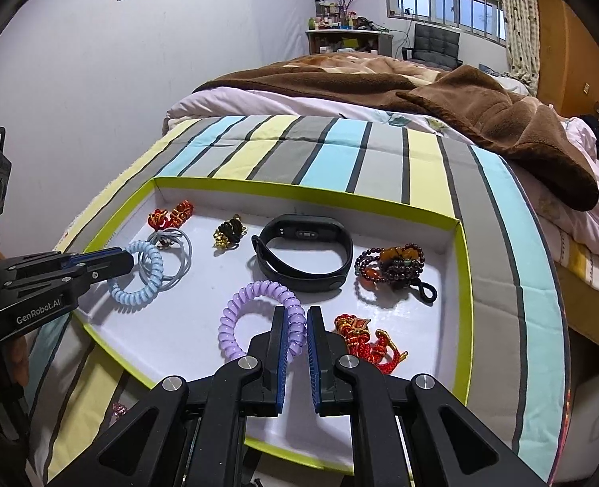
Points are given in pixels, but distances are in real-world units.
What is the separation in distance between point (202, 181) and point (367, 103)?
1.627 ft

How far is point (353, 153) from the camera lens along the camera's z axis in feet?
0.856

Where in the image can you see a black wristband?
[309, 252]

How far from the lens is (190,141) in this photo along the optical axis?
0.333 m

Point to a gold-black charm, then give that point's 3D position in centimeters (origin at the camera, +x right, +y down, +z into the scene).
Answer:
[227,229], at (-5.3, -1.0, 17.6)

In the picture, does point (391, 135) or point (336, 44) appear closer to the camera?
point (391, 135)

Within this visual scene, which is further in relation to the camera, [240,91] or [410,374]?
[240,91]

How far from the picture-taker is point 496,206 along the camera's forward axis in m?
0.190

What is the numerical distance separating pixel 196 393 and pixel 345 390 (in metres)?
0.046

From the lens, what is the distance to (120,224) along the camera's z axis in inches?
7.42

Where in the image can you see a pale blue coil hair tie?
(137, 294)

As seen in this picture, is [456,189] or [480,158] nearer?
[456,189]

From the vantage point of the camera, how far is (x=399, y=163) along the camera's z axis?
24.5 centimetres

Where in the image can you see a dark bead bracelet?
(393,264)

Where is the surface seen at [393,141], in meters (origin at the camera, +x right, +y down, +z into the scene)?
(0.119, -0.129, 0.275)

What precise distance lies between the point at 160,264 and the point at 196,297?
4.2 centimetres

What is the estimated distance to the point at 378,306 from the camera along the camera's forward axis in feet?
0.460

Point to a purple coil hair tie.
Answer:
[240, 311]

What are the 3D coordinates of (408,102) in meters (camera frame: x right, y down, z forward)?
(0.252, -0.329, 0.461)

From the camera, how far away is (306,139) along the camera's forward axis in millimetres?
286

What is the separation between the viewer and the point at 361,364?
0.236ft
